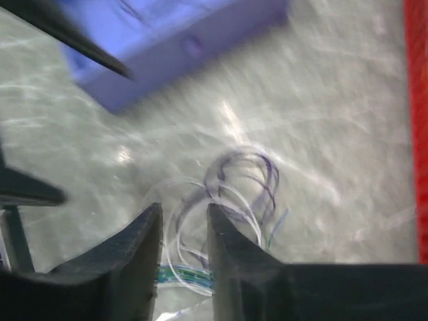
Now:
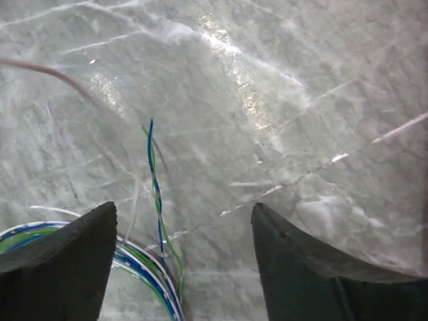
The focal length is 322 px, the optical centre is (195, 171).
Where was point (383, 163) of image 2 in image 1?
[386, 242]
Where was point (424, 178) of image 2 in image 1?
[412, 253]
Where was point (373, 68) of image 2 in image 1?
[377, 185]
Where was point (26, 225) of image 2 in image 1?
hidden
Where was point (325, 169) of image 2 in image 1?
[350, 244]
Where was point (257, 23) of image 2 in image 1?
[306, 151]
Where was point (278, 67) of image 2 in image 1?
[319, 177]
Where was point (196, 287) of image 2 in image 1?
hidden
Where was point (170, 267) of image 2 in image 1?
hidden
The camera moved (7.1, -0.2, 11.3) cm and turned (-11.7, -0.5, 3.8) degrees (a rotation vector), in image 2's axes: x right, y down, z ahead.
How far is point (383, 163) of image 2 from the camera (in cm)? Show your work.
Match in image 1: (386, 242)
Lens distortion: small
With the camera's turn undone = (386, 242) rotated by (11.7, 0.5, -3.8) degrees = (388, 163)
Parallax in x = 388 - 383 = 5 px, too small to triangulate
Depth by eye ≈ 17.6 cm
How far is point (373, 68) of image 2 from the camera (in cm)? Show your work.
Match in image 1: (377, 185)
Lens distortion: small
With the camera's turn undone = (377, 185) rotated by (11.7, 0.5, -3.8) degrees = (382, 106)
Parallax in y = 106 - 68 = 38 px
Pixels from centre = 106 - 171 = -65 px
Depth = (focal length · move down - pixels from centre · move ahead) / parallax = (322 · (-0.2) - (-65) · 11.3) / 38 = (-64.4 - (-734.5)) / 38 = 670.1 / 38 = 17.6 cm
